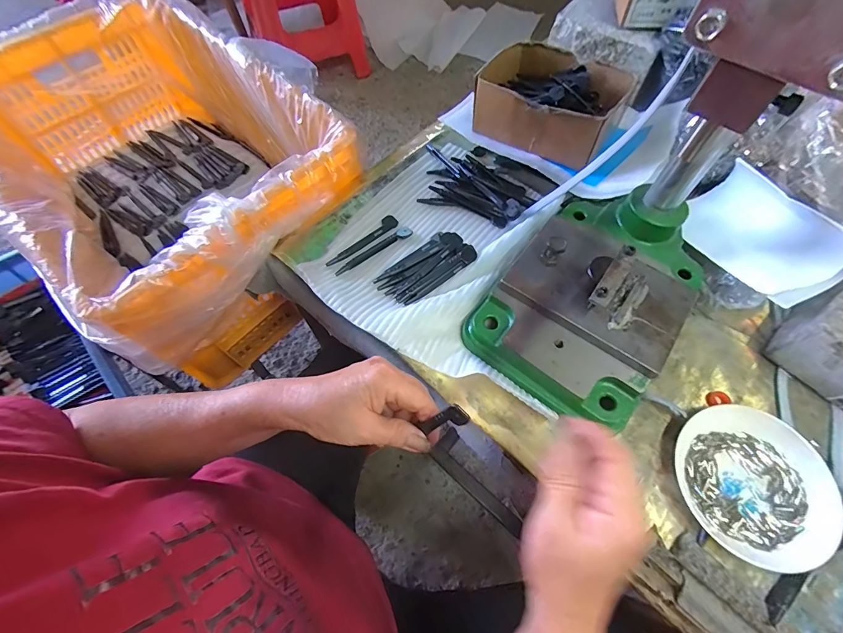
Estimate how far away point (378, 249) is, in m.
0.427
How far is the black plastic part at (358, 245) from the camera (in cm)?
43.8
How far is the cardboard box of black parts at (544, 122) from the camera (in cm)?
49.9
